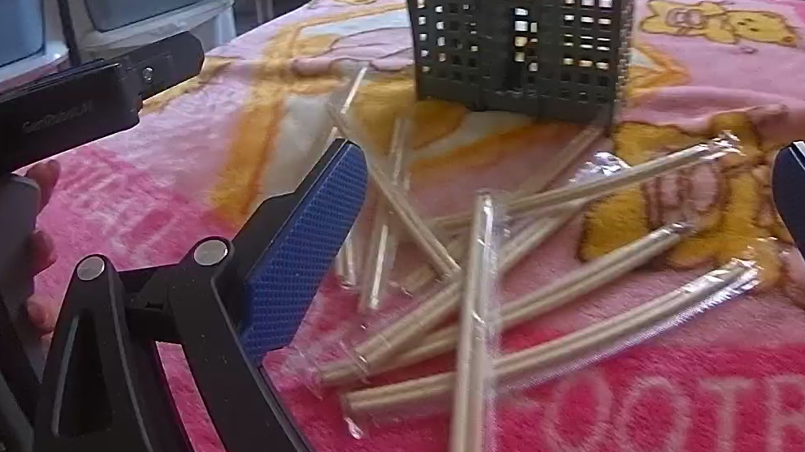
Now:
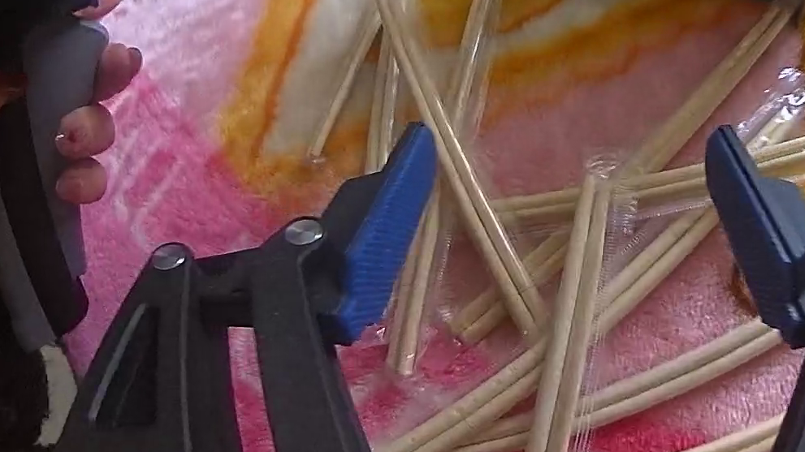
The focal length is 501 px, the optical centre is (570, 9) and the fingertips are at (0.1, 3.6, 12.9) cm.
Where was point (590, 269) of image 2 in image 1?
[486, 245]
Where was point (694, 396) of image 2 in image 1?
[563, 309]
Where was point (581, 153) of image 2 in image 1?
[473, 201]
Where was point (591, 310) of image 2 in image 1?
[489, 266]
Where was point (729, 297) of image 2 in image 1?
[575, 261]
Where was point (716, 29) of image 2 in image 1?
[555, 140]
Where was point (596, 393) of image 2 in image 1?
[498, 309]
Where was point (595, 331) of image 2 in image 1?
[492, 277]
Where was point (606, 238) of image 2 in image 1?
[493, 230]
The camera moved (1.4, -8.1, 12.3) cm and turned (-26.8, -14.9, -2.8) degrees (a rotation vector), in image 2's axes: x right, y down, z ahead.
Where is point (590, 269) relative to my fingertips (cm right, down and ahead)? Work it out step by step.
In image 1: (486, 245)
Lens distortion: significant, but it mostly cancels in the depth
With the camera's turn undone = (486, 245) rotated by (26.8, 14.9, 2.8) degrees = (616, -8)
Parallax in y = -8 − 269 = -277 px
Pixels from centre = -8 − 9 = -17 px
Depth = (focal length × move down − pixels from centre × move ahead) / parallax = (501 × (-8.1) − (-17) × 12.3) / (-277) = (-4058.1 − (-209.1)) / (-277) = -3849 / (-277) = 13.9 cm
Right of the camera ≈ 0.6 cm
Down from the camera ≈ 8.0 cm
From the fingertips = (right, down, depth) − fingertips = (0.6, 8.0, 13.9) − (0.1, 3.6, 12.9) = (0.5, 4.4, 1.0) cm
Would closing now pinch that exact spot? no
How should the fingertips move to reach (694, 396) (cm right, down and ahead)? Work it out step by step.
In image 1: (563, 309)
Lens distortion: too large to triangulate
Estimated depth ≈ 11.3 cm
Right of the camera ≈ 3.7 cm
Down from the camera ≈ 11.6 cm
From the fingertips = (right, down, depth) − fingertips = (3.7, 11.6, 11.3) − (0.1, 3.6, 12.9) = (3.6, 8.0, -1.6) cm
Would closing now pinch that exact spot? no
